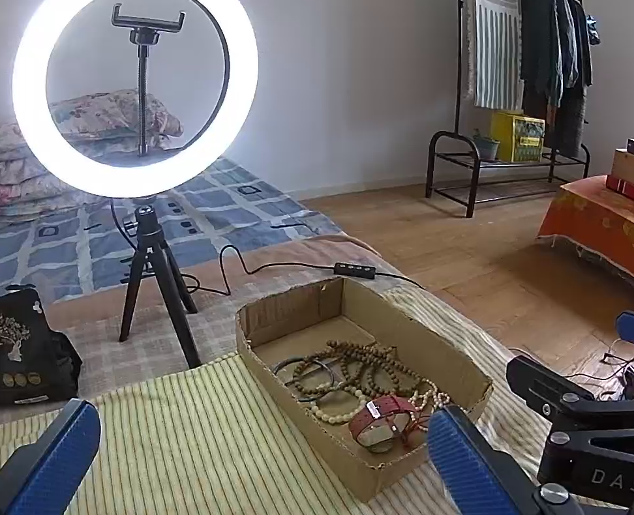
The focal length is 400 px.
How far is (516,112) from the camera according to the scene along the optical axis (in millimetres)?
2012

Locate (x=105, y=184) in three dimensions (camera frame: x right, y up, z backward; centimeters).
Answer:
(-20.9, 7.8, -36.2)

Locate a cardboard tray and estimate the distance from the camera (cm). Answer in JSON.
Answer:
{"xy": [461, 360], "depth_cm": 39.7}

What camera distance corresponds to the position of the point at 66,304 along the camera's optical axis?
56.2 centimetres

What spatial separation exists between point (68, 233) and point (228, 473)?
813 mm

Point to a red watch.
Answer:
[383,418]

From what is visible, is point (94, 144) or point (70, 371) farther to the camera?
point (94, 144)

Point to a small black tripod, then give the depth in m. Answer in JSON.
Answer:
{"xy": [165, 289], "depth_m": 0.445}

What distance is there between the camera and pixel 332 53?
1778 mm

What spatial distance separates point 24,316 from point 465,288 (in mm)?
1261

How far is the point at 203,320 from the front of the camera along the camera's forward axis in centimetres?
55.0

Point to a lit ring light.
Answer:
(135, 76)

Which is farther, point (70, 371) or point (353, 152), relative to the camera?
point (353, 152)

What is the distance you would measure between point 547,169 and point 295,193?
212.9cm

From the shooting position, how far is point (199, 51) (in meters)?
1.494

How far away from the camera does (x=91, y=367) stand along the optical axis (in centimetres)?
44.1

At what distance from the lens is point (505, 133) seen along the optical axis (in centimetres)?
200.3

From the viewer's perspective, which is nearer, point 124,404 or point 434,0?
point 124,404

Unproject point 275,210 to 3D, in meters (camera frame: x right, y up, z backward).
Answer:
(-0.103, 0.119, -1.012)

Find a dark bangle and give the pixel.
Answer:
(308, 379)

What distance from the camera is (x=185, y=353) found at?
1.512 feet

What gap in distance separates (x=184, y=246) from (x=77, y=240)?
294 millimetres
